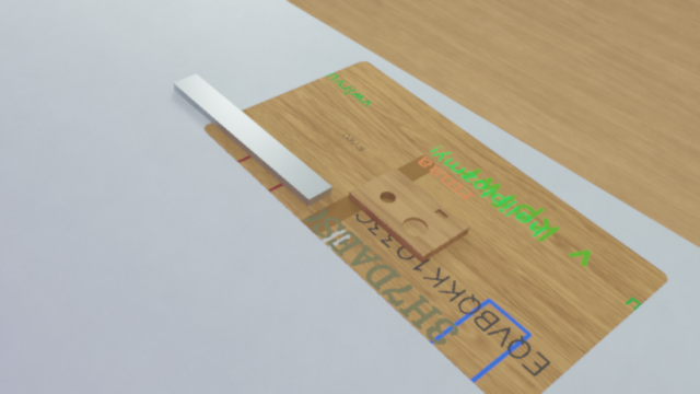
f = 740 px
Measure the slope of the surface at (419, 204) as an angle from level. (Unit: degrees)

roughly 0 degrees

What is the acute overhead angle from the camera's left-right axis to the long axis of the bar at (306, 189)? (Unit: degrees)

roughly 47 degrees

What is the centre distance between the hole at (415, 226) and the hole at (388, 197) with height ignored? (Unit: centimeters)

roughly 4 cm

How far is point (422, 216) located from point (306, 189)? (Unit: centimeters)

roughly 11 cm

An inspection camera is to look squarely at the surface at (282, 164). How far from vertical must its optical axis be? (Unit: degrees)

roughly 0 degrees

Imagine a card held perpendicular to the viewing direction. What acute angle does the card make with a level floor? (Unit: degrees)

roughly 47 degrees

